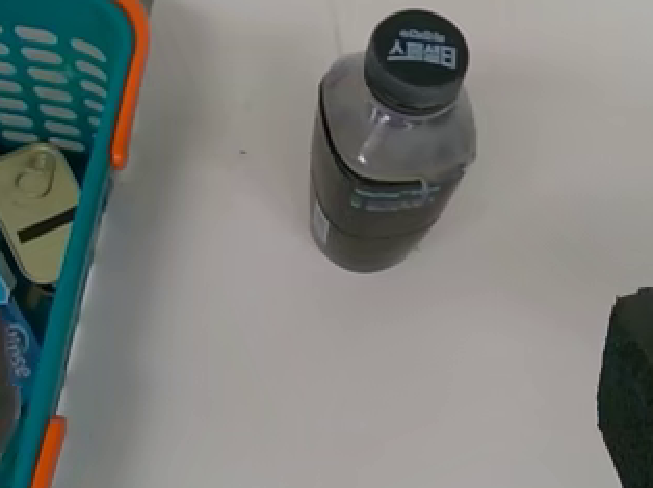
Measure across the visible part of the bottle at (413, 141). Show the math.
Physical size: about 7.2 cm
Edge pixels: (310, 141), (475, 141)
Size in the image = 475 - 310 = 165 px
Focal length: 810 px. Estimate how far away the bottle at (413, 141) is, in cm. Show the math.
Distance from the camera = focal length * physical size / size in the image = 810 * 7.2 / 165 = 35.3 cm
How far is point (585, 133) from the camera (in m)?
0.507
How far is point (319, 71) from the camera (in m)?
0.498
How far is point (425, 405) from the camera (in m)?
0.425
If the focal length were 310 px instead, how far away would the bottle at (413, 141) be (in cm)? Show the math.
Distance from the camera = focal length * physical size / size in the image = 310 * 7.2 / 165 = 13.5 cm
